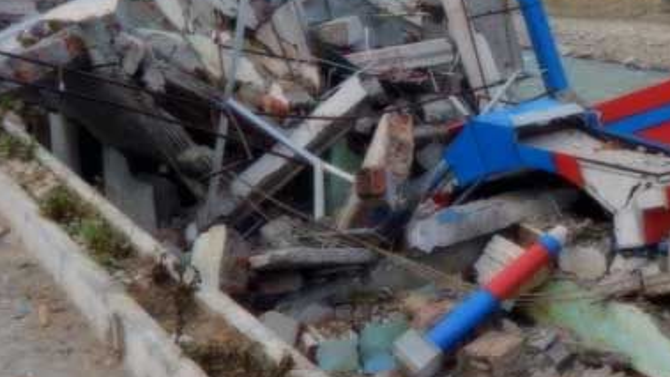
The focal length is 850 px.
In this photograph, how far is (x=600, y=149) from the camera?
21.8 feet

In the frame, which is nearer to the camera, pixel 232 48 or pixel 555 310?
pixel 555 310

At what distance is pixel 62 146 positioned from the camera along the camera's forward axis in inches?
319

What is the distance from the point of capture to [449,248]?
662 centimetres

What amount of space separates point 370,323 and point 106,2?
411 cm

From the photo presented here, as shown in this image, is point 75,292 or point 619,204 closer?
point 75,292

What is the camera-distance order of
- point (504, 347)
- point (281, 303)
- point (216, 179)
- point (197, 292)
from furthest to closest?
point (216, 179), point (281, 303), point (504, 347), point (197, 292)

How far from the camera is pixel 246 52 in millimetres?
8229

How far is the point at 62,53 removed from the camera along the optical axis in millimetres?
7333

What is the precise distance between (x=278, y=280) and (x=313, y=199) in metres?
1.30

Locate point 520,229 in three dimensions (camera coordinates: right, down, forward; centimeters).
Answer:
(146, 32, 657)

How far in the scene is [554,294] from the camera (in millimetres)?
5829

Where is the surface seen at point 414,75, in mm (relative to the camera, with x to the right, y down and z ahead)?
(804, -1140, 8463)

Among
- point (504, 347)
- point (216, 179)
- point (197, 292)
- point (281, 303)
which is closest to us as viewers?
point (197, 292)

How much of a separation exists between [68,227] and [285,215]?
116 inches

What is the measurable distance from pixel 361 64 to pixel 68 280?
470 cm

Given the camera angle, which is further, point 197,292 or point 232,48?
point 232,48

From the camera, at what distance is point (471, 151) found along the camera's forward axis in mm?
6888

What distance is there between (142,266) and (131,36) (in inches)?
161

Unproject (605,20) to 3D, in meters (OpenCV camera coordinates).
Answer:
(10.94, -6.81, 32.97)

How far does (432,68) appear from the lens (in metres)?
8.68

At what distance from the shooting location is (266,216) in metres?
7.38

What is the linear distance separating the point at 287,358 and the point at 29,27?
5.72 metres
